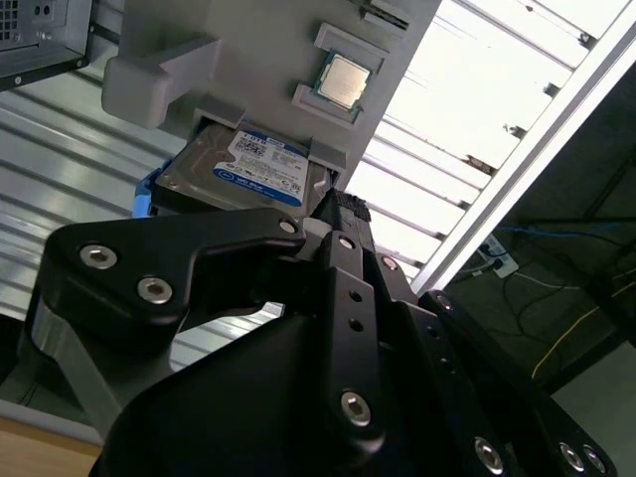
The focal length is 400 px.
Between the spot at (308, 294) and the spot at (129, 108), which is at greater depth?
spot at (129, 108)
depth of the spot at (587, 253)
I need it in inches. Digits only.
52.1
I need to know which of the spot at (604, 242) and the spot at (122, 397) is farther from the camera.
spot at (604, 242)
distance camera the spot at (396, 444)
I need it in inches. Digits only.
2.8
